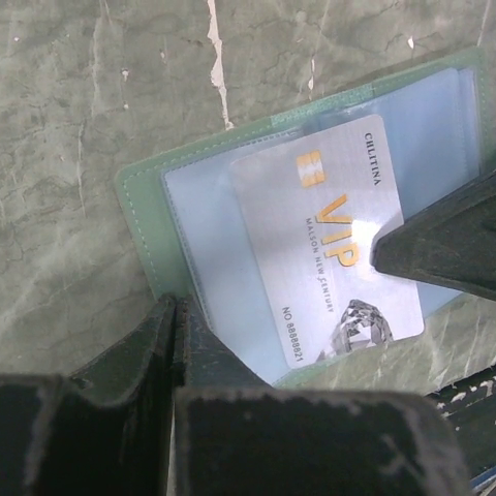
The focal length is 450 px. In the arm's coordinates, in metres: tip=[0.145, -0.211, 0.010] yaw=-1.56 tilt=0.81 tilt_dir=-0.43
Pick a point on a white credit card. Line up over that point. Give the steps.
White credit card: pixel (314, 185)
Where the gripper would land: (171, 298)
Gap right in the image: about 0.048 m
Gap up in the image: about 0.039 m
Image right, in the arm's axes = (cos(yaw), sin(yaw)) = (cos(-1.56), sin(-1.56)) = (0.011, -1.000)
Image up, in the arm's axes = (-sin(yaw), cos(yaw)) = (1.000, 0.011)
Move = gap right * image right + gap up * image up = 0.048 * (0.011, -1.000) + 0.039 * (1.000, 0.011) = (0.040, -0.048) m
Goal = tip + move = (0.145, -0.211) + (0.040, -0.048) = (0.185, -0.259) m
Length of the move = sqrt(0.040^2 + (-0.048)^2) = 0.062 m
Already lined up (within 0.02 m)? 0.062 >= 0.02, so no
